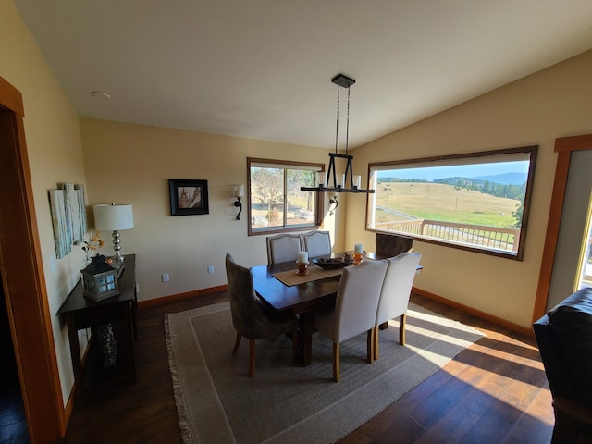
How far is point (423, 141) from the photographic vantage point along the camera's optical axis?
12.0 ft

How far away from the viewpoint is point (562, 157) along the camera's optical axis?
8.00 feet

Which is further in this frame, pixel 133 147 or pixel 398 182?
pixel 398 182

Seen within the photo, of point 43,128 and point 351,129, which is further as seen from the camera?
point 351,129

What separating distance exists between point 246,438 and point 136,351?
1500 mm

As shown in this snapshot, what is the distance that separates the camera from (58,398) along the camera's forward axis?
1547 millimetres

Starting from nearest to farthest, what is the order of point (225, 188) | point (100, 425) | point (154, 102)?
1. point (100, 425)
2. point (154, 102)
3. point (225, 188)

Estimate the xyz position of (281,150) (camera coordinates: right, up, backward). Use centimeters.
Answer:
(-24, 119, -408)

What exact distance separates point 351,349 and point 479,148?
2.85m

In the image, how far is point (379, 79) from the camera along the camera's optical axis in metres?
2.46

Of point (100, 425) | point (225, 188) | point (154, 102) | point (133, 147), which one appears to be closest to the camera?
point (100, 425)

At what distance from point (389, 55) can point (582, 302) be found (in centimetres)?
216

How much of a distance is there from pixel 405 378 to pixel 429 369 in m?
0.29

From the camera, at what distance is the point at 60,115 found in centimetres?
206

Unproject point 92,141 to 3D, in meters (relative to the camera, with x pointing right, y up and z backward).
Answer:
(-2.30, 0.90, -2.77)

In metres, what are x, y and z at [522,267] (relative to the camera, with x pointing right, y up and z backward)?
(2.56, -0.52, -2.79)

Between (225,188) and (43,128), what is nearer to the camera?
(43,128)

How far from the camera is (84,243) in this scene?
2420 mm

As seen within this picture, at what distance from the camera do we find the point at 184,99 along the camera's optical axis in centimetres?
251

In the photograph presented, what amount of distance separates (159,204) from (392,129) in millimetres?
3624

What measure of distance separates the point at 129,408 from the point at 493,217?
416cm

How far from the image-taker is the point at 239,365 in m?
2.19

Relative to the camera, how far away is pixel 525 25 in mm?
1915
